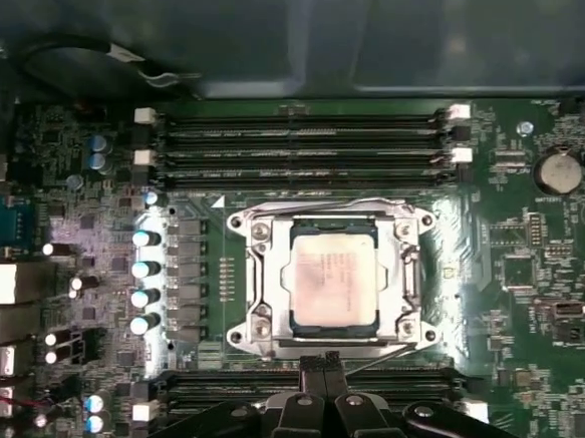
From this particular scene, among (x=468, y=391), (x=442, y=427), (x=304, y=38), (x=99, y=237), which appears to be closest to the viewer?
(x=442, y=427)

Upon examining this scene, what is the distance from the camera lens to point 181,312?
0.618 ft

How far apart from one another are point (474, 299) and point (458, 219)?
0.040m

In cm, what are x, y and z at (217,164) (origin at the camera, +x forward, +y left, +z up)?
(19.6, 3.7, 2.7)

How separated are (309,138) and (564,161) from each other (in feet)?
0.413

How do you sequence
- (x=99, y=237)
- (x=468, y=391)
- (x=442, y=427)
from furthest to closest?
1. (x=99, y=237)
2. (x=468, y=391)
3. (x=442, y=427)

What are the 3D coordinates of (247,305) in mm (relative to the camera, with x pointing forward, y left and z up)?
(190, 21, -41)

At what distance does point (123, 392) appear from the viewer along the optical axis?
0.628ft

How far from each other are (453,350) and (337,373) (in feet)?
0.266

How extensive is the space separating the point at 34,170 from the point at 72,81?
0.050 m

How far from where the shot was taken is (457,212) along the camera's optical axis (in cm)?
19.7

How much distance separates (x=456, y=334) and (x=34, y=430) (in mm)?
208

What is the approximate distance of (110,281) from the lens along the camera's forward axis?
0.196 metres

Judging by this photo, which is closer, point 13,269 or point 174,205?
point 13,269

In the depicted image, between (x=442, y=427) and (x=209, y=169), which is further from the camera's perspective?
(x=209, y=169)

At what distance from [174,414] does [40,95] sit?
16.6 cm

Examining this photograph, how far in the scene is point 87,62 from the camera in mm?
164

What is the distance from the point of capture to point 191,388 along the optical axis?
0.188m

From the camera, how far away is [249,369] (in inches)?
7.54

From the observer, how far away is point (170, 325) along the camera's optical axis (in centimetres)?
19.4

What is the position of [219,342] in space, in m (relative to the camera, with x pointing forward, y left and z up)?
(0.193, 0.035, -0.060)

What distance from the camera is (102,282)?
196mm

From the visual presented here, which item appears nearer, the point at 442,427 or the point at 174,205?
the point at 442,427
